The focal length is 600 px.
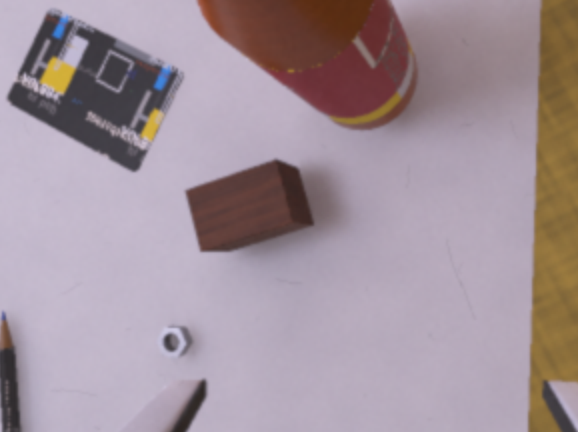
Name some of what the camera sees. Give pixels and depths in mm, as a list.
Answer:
- pencil (11, 431): 305 mm
- block (249, 207): 246 mm
- nut (167, 343): 283 mm
- card (95, 89): 307 mm

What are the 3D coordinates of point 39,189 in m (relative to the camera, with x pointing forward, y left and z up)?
(0.316, 0.123, 0.014)

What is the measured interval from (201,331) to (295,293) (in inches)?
1.91

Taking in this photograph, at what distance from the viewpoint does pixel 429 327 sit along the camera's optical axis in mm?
246

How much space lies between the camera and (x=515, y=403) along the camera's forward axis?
0.763 feet

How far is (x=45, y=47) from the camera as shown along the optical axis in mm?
318

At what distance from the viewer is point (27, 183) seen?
0.32m

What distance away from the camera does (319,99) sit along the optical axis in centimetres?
20.7

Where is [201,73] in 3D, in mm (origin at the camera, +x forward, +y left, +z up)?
(289, 41, 68)

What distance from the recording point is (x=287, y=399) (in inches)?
10.46

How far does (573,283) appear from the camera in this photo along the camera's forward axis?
8.96 inches

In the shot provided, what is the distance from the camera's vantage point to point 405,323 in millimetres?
249
